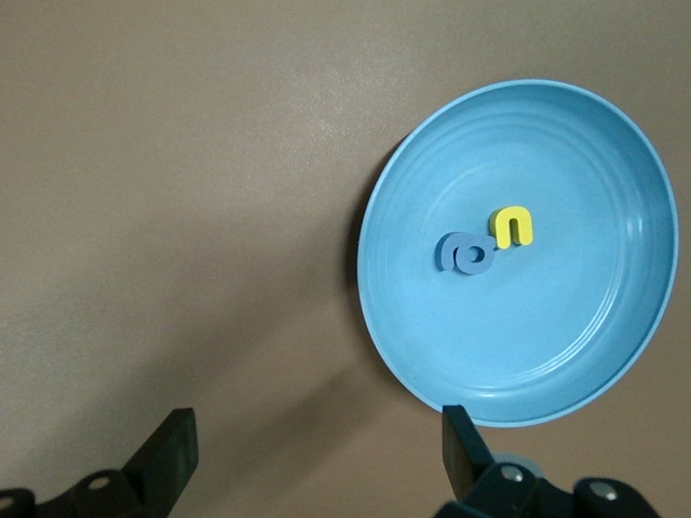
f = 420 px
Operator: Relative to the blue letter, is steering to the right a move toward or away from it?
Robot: Toward
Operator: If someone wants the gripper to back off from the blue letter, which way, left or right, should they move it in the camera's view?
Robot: Left
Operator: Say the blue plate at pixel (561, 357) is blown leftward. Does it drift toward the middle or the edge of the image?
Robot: The middle
